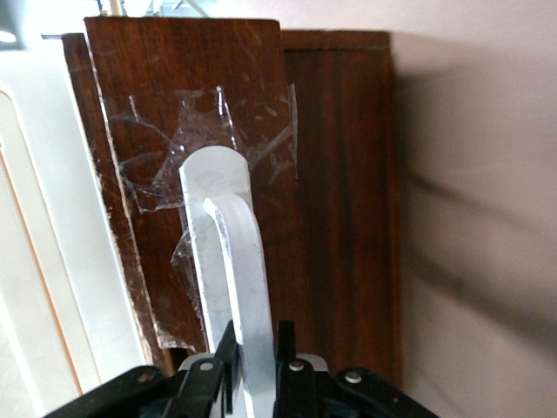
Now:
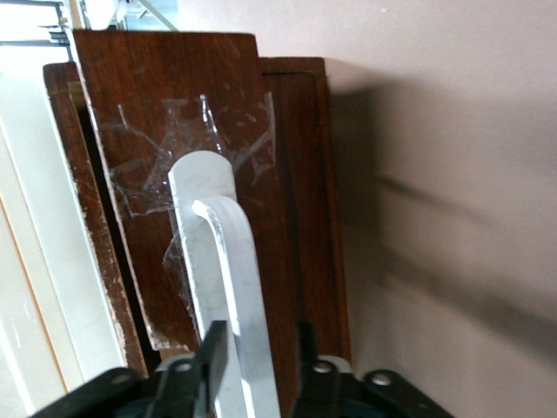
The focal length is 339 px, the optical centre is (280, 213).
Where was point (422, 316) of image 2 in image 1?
[508, 349]
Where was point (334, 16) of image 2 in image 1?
out of view
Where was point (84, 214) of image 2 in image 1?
[109, 215]
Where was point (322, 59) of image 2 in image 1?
[388, 33]
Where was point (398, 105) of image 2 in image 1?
[495, 86]
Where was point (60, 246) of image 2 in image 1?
[82, 251]
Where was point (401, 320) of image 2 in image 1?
[476, 348]
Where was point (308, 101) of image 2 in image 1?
[370, 84]
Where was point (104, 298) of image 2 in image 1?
[131, 312]
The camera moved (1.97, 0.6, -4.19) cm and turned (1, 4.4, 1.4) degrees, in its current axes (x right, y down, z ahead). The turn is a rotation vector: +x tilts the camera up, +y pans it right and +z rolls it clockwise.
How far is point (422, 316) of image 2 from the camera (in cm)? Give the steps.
Match in image 1: (508, 349)
Lens distortion: small
Without the rotation = (508, 349) rotated by (-1, -4.4, -1.4) degrees = (476, 344)
Parallax in x = 476 - 422 = 54 px
Pixels from centre = 476 - 280 = 196 px
Depth = (focal length · move right - pixels from centre · move ahead) / parallax = (339 · 1.97 - 196 · (-4.19)) / 54 = (667.83 - (-821.24)) / 54 = 1489.07 / 54 = 27.6 cm
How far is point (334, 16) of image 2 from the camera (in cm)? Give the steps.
Match in image 1: out of view, so can't triangulate
Depth ≈ 26.8 cm
